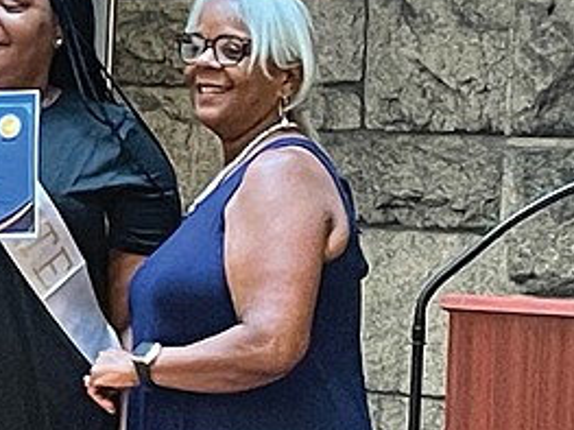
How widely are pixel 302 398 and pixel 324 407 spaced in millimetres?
30

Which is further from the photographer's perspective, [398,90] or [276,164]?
[398,90]

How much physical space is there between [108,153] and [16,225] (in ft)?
0.66

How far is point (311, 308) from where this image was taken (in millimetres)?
3098

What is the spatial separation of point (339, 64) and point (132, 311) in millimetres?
2474

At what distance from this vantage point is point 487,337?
8.72 feet

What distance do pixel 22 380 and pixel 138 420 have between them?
16cm

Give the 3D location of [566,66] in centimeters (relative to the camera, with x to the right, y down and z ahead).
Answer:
(45, -24, 428)

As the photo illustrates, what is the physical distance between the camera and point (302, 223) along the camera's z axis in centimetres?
313

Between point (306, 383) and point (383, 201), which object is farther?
point (383, 201)

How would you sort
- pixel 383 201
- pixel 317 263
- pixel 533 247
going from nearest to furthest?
pixel 317 263, pixel 533 247, pixel 383 201

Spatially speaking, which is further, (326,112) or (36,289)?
(326,112)

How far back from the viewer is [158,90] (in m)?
5.99

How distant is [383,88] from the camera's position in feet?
18.5

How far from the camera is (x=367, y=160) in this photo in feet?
18.5

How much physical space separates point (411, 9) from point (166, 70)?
0.65m

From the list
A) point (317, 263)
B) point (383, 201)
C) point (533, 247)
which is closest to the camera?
point (317, 263)

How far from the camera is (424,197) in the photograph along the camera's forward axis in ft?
18.3

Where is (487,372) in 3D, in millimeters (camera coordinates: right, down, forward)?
(200, 157, 2654)

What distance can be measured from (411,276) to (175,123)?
29.1 inches

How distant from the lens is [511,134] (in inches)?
172

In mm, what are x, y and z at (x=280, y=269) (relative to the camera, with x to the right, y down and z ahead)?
(-8, 64, 3094)

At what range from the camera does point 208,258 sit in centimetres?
317
